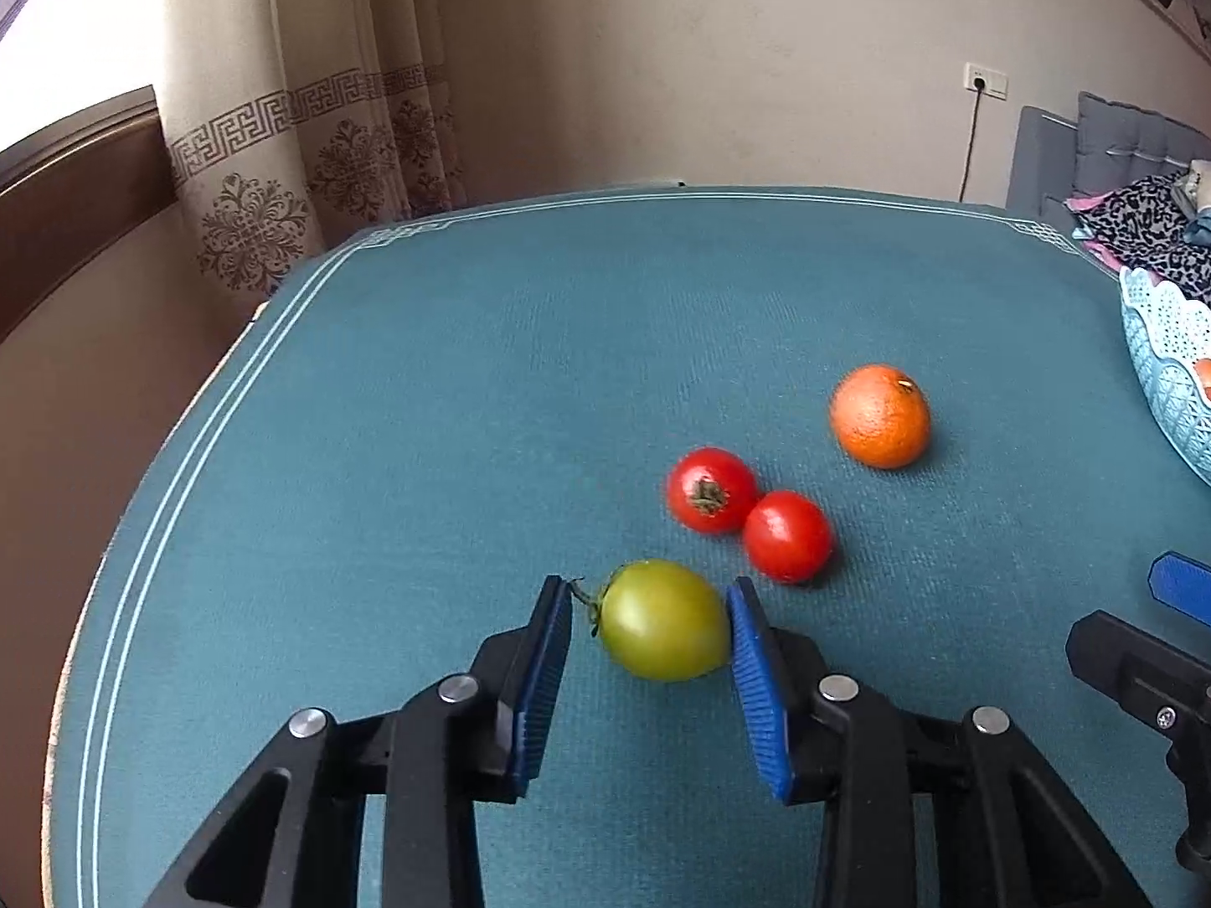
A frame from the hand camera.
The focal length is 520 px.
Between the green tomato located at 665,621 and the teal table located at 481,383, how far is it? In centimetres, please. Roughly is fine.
Around 16 centimetres, point to point.
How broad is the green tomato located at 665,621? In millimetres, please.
Somewhere near 29 millimetres.
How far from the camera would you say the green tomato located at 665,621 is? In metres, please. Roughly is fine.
Looks like 0.11 metres.
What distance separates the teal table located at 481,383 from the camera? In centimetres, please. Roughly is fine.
I'd say 22 centimetres.
